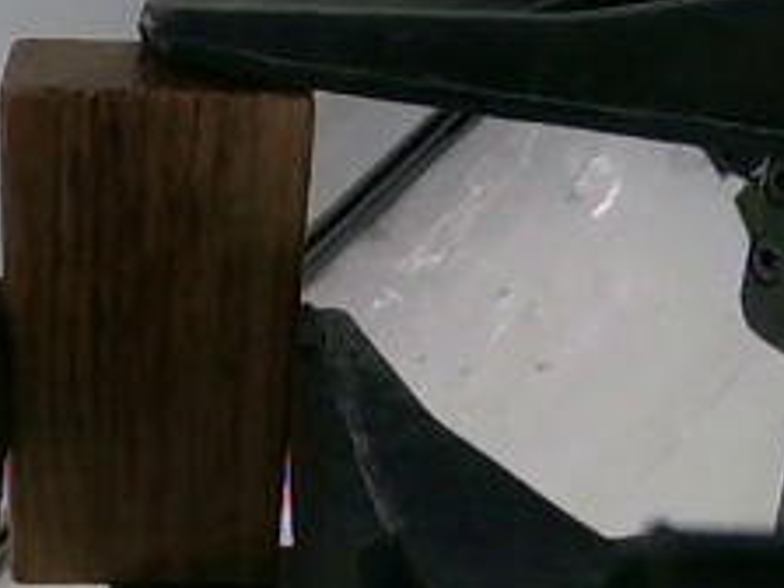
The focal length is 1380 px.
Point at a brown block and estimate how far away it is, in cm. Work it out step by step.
Position in the image: (155, 183)
Endpoints: (8, 313), (295, 313)
Size in the image = 295 − 8 = 287 px
Actual size ≈ 2.9 cm
Depth = focal length × actual size ÷ size in the image = 1380 × 2.9 ÷ 287 = 13.9 cm
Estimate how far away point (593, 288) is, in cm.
45.3
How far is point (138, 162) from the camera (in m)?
0.13
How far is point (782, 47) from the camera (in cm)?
11.0
